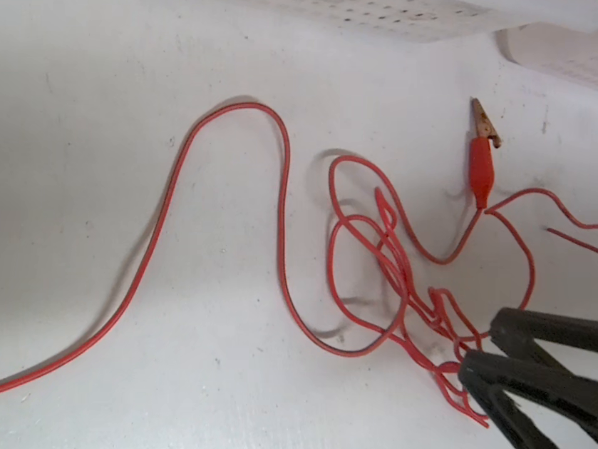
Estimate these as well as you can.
range the point at (50, 13) to the point at (26, 98) (centimeters): 3.8
estimated depth of the point at (540, 264) (centimeters): 37.0
the point at (26, 98) depth (centimeters): 17.9
the point at (449, 228) camera range (centimeters): 32.0
nearer item, the point at (110, 379) vs the point at (348, 438): point at (110, 379)
